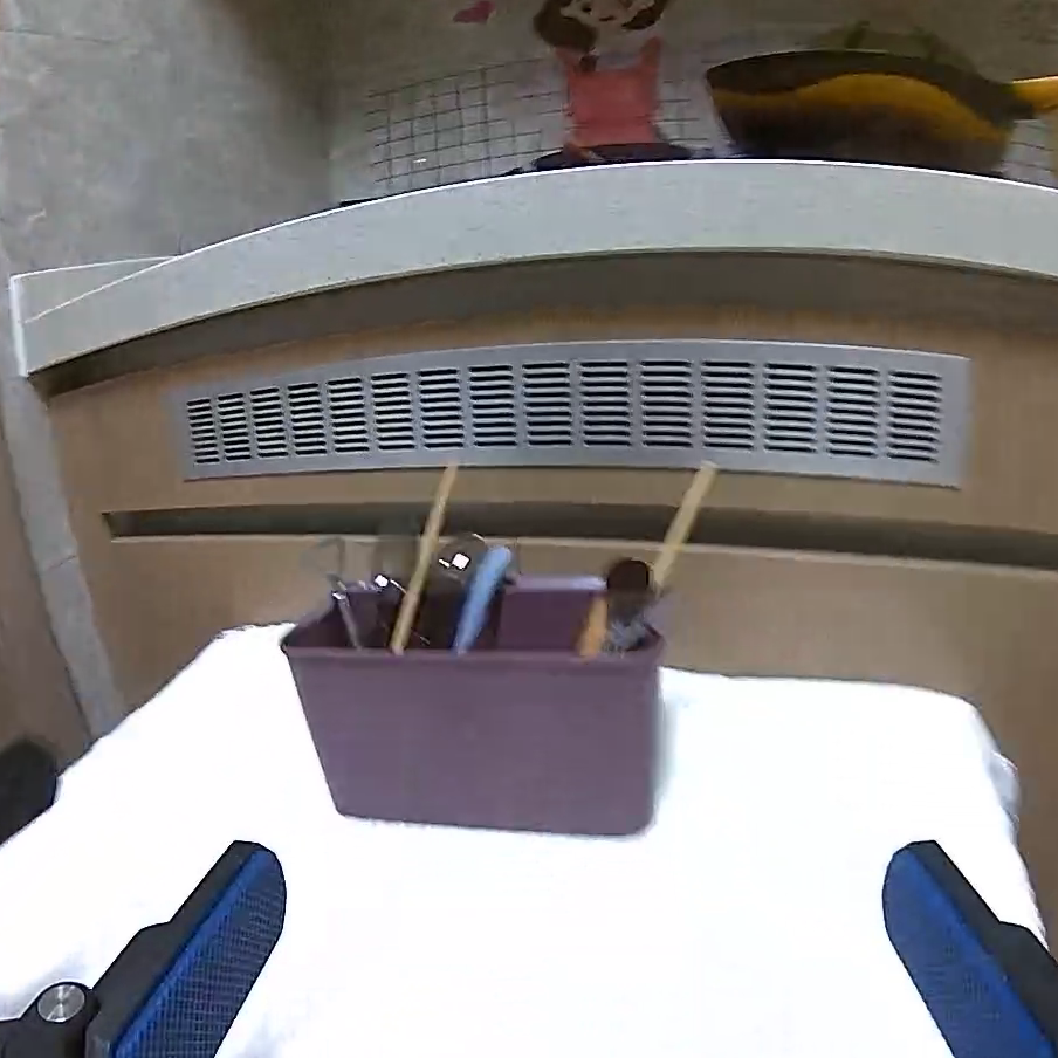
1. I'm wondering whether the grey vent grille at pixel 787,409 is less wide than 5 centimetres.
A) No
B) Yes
A)
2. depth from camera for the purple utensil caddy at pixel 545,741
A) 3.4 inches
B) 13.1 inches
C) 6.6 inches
B)
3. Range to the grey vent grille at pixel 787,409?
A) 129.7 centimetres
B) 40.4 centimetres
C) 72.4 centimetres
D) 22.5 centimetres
B)
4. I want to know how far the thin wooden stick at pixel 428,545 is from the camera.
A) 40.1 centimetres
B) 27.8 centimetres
A)
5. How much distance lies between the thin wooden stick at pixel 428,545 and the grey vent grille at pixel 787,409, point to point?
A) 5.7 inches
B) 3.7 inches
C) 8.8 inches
C)
